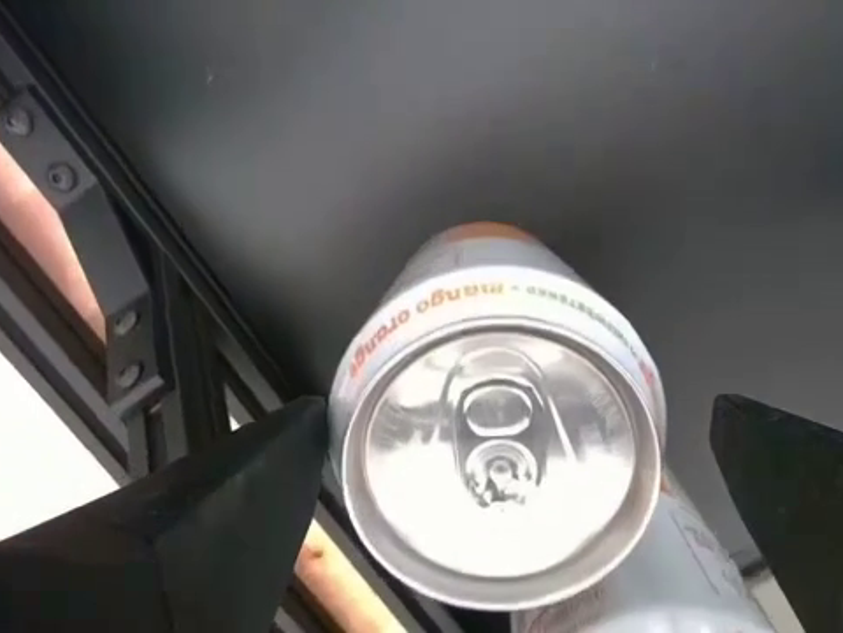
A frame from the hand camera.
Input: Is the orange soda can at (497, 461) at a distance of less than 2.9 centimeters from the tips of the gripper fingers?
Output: yes
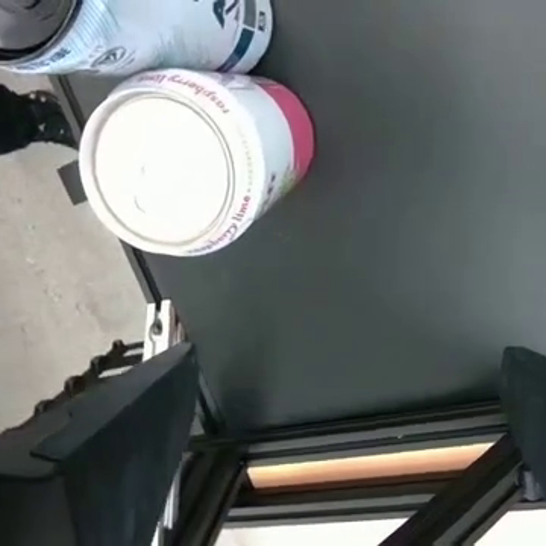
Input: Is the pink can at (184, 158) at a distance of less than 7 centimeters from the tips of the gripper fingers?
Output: no
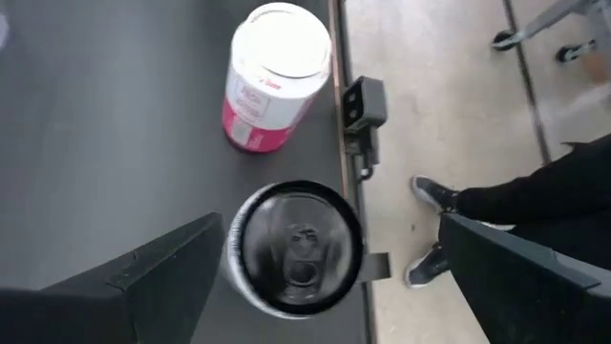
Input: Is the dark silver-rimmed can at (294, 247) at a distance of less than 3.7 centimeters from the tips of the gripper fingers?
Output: yes
